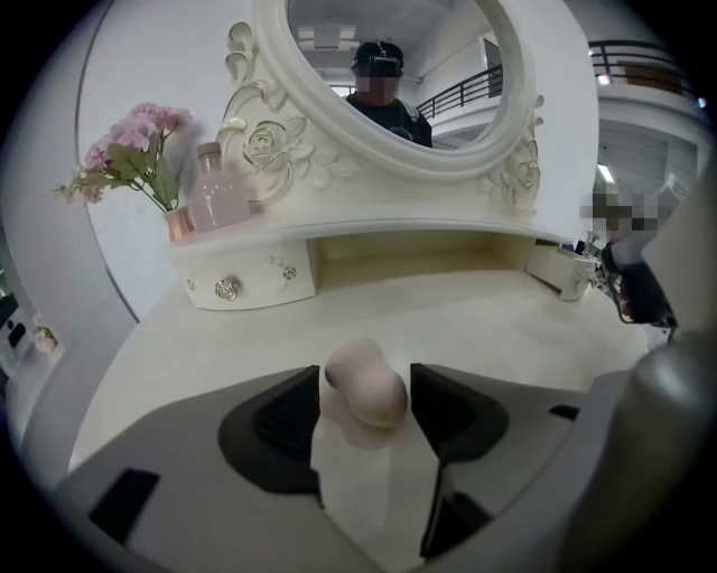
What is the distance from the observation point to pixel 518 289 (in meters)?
0.221

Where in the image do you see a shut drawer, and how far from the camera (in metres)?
(241, 285), 0.160 metres

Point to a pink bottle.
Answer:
[214, 188]

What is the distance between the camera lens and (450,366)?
0.422ft

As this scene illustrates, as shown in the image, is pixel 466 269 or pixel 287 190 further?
pixel 466 269

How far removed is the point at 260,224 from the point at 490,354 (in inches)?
10.95

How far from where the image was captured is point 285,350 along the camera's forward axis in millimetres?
144

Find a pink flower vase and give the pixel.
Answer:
(141, 152)

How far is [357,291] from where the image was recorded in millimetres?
219

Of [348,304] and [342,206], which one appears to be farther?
[342,206]

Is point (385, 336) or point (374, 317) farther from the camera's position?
point (374, 317)

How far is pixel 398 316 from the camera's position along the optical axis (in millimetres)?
182

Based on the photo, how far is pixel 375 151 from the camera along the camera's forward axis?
20.5 centimetres

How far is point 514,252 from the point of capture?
28.1 cm

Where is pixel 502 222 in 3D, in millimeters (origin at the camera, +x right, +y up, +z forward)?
(206, 92, 199)

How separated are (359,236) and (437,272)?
0.471ft

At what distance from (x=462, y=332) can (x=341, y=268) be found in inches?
7.54

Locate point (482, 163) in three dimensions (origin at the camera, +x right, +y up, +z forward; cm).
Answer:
(21.8, 22.0, 23.0)

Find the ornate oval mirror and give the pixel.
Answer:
[393, 68]

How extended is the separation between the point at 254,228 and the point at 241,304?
0.291ft

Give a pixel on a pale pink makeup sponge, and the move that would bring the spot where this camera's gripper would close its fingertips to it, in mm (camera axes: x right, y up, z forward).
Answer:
(364, 383), offset (-7, 2, -29)

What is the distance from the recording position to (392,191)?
0.253 m
